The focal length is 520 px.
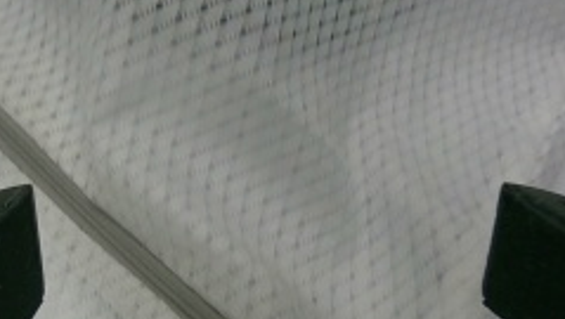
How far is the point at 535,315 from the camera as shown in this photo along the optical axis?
0.088 m

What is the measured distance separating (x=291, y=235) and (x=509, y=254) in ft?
0.248

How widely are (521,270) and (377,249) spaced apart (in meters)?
0.074

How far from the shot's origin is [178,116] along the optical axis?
16.6 cm

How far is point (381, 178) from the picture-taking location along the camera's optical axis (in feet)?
0.580

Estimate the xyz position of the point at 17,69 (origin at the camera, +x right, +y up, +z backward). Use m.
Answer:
(-0.095, 0.033, -0.175)

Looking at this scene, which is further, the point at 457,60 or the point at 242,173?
the point at 457,60

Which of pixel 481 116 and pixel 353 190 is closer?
pixel 353 190

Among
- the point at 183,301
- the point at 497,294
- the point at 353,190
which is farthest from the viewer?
the point at 353,190

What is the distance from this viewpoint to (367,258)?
161mm

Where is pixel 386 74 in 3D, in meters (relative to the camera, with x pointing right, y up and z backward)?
(0.038, 0.031, -0.197)

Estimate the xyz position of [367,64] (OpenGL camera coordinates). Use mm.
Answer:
(30, 34, -194)

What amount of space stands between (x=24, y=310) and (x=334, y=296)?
0.092 metres

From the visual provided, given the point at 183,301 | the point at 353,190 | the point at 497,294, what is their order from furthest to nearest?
the point at 353,190 > the point at 183,301 > the point at 497,294

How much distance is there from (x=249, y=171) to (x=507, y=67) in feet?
0.377

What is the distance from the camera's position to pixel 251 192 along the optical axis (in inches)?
6.42

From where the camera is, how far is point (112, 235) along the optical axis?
153 millimetres

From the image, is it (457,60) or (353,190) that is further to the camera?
(457,60)

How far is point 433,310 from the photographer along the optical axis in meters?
0.157

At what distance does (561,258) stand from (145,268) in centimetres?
10.8

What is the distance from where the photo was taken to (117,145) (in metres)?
0.162

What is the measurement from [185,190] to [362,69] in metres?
0.080

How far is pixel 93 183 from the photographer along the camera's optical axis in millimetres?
160
